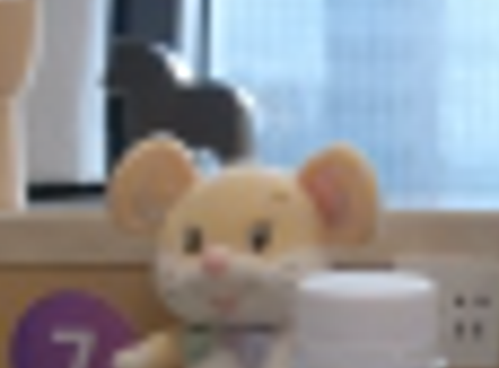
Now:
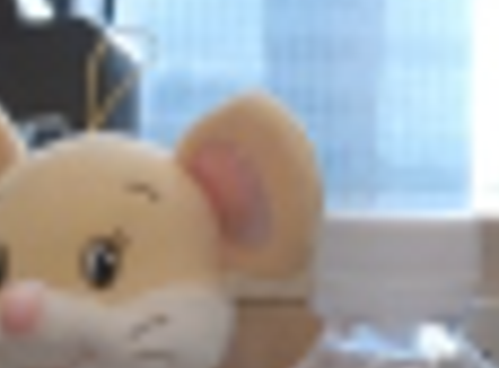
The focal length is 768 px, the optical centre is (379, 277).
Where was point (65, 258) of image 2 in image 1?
[238, 234]
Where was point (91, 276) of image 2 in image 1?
[253, 244]
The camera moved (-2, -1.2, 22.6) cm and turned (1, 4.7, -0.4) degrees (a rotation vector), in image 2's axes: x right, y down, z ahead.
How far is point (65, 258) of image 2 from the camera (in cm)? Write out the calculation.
In image 1: (238, 234)
Lens distortion: too large to triangulate
Estimated depth ≈ 26.1 cm
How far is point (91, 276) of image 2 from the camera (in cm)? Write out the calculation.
In image 1: (253, 244)
Lens distortion: too large to triangulate
Estimated depth ≈ 26.2 cm
